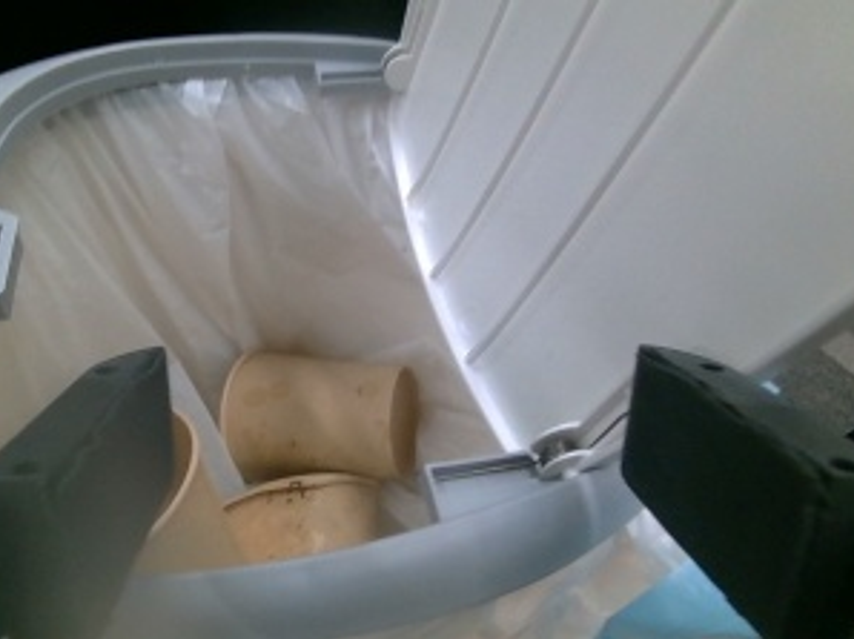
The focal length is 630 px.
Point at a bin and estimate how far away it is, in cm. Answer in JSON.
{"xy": [534, 190], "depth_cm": 14.6}
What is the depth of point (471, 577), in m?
0.11
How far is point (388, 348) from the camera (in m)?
0.30
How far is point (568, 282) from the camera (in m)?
0.14
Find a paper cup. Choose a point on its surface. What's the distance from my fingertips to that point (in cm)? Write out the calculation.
Where the fingertips would meet: at (395, 379), depth ≈ 11.2 cm
Paper cup: at (319, 416), depth ≈ 28.8 cm
Forward = object depth − fingertip depth = 28.8 − 11.2 = 17.6 cm
Right of the fingertips ≈ -2.1 cm
Down from the fingertips ≈ 2.8 cm
Total distance = √(forward² + right² + down²) = √(17.6² + (-2.1)² + 2.8²) = 17.9 cm
